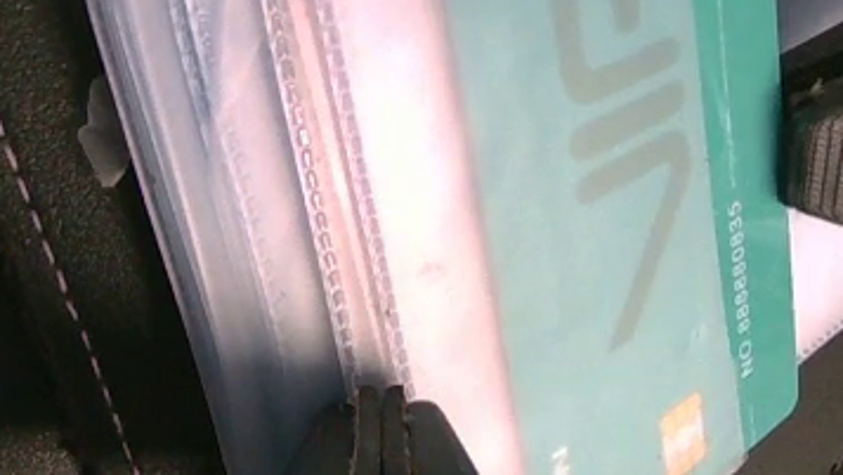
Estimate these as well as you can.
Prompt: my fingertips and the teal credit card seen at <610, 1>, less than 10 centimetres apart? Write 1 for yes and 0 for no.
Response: 1

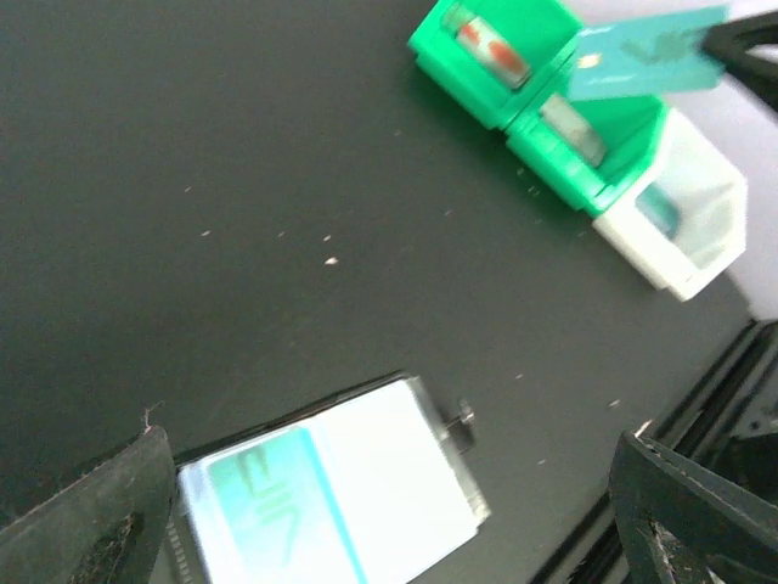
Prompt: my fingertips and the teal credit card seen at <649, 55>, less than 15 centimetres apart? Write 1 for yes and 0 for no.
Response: 0

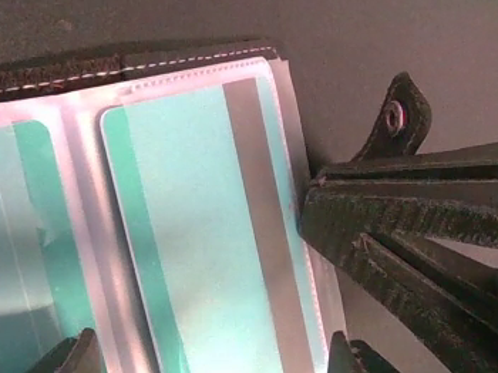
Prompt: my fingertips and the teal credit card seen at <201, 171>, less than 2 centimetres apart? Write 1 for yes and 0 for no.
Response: 0

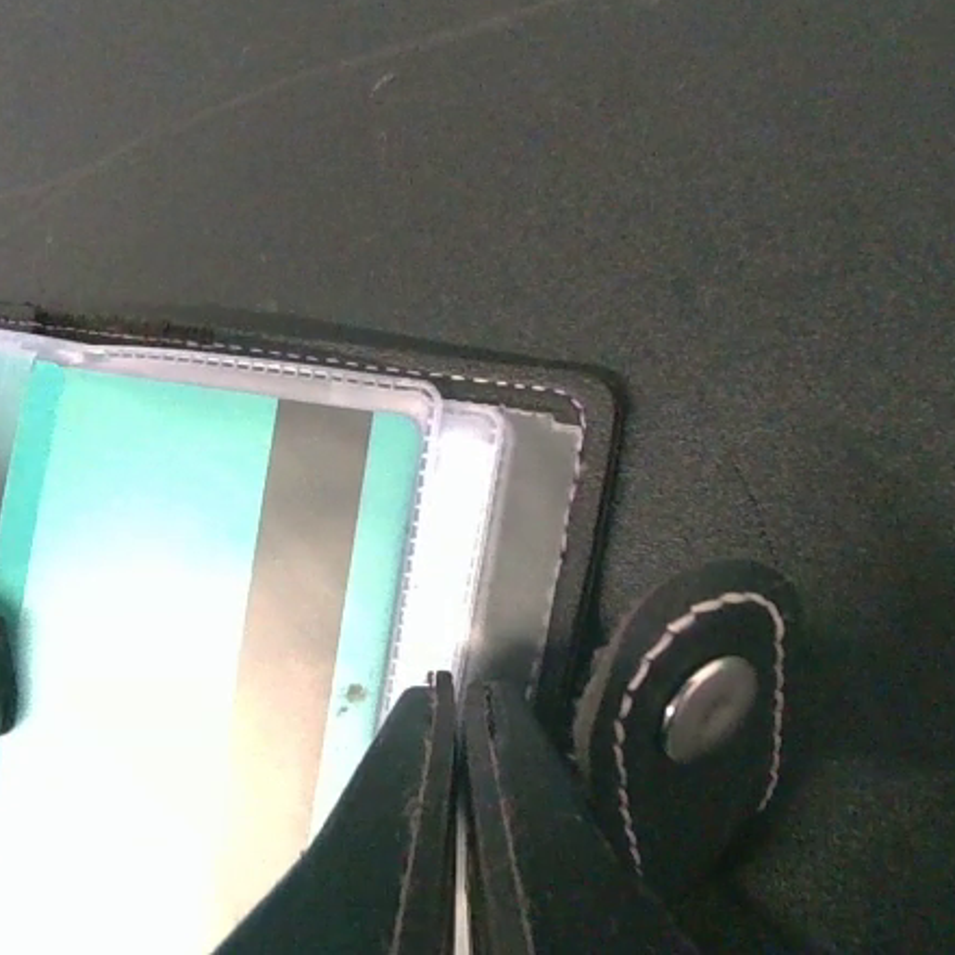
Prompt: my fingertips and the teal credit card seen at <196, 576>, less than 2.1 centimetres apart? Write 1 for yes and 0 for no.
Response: 0

